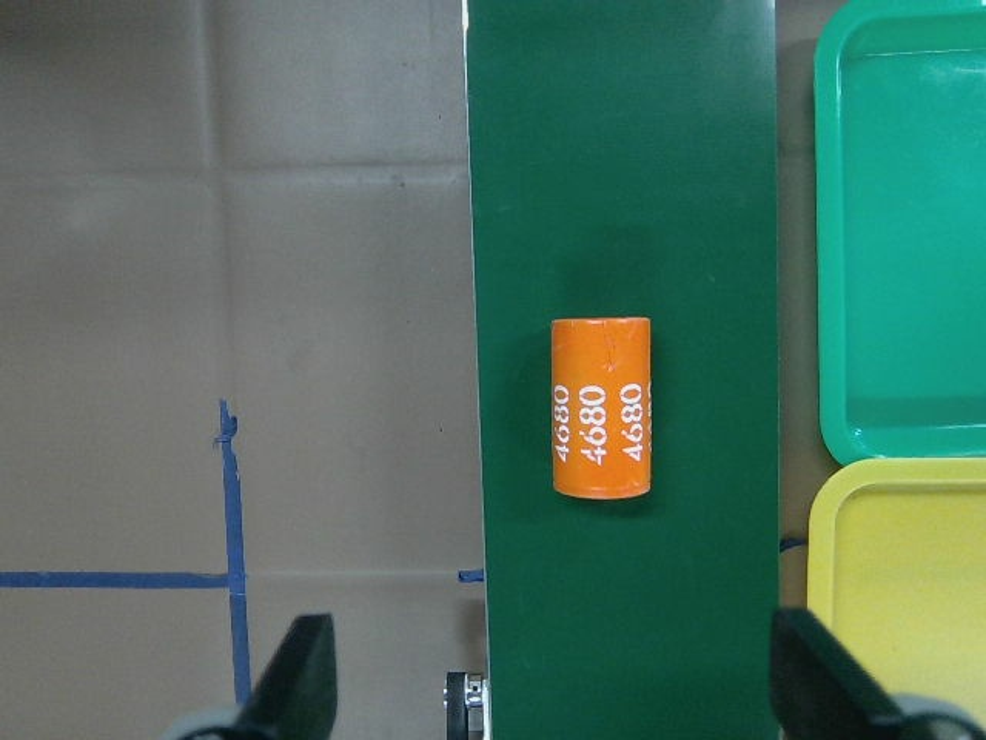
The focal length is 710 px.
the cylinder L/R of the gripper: Right.
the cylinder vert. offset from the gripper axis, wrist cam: Up by 50 millimeters.
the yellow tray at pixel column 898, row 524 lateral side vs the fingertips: Right.
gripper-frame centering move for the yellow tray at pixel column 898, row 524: Right by 228 millimeters / down by 59 millimeters.
